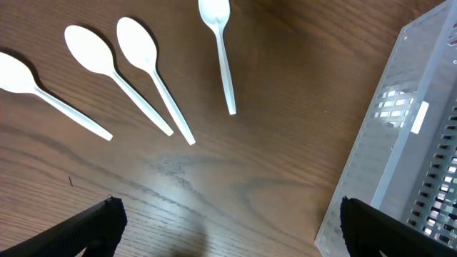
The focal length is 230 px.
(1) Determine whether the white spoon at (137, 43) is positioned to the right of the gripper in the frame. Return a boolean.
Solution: false
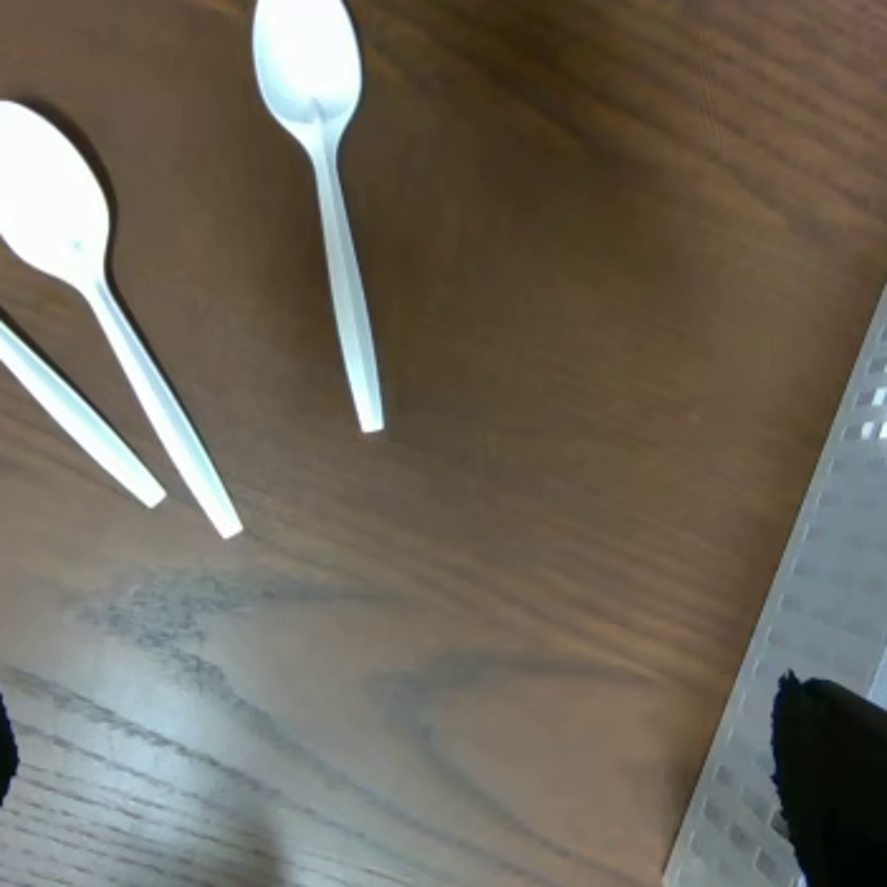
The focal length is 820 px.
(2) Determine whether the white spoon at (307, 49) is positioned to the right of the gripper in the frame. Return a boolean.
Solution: false
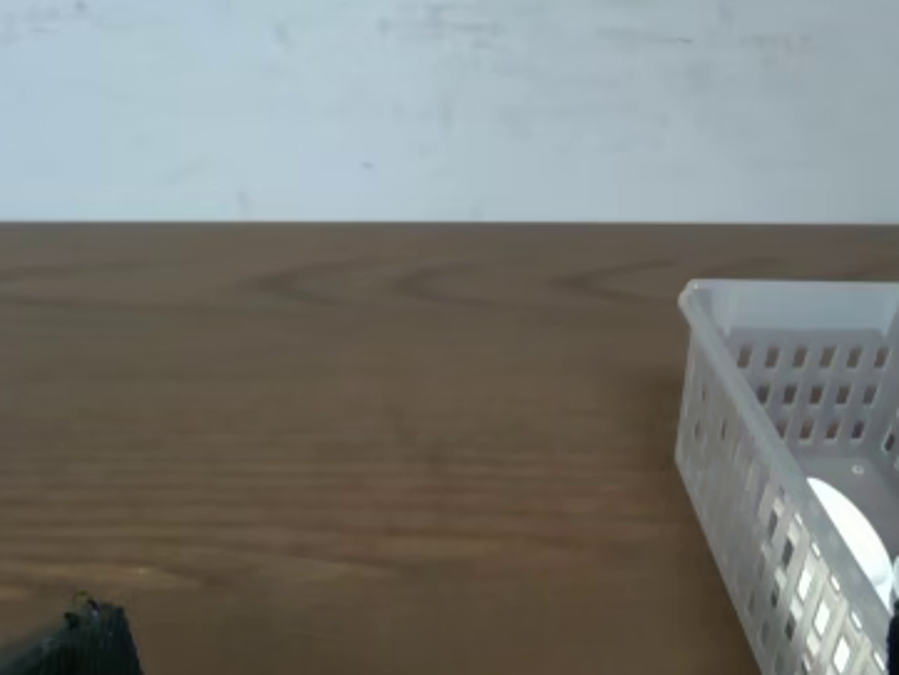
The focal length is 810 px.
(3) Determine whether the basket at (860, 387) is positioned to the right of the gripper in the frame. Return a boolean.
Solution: true
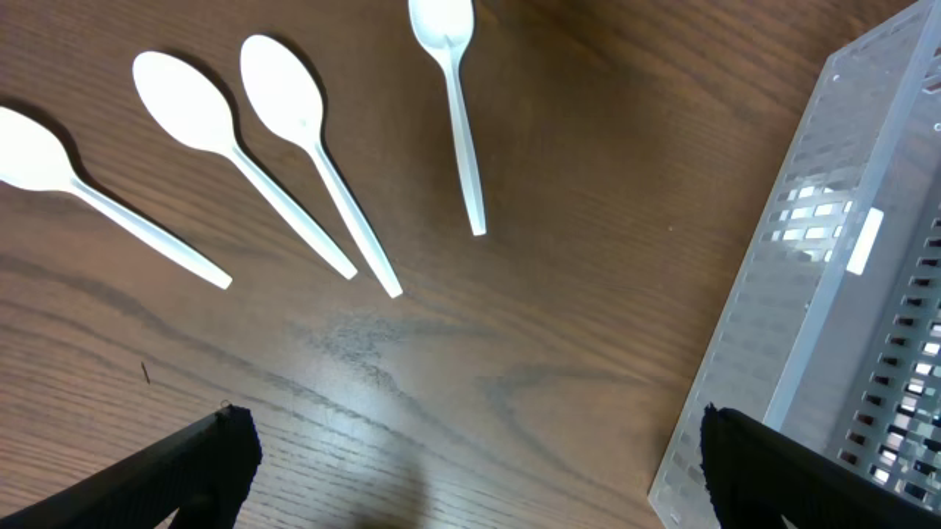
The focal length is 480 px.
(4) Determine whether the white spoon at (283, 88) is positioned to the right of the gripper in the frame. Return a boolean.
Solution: false
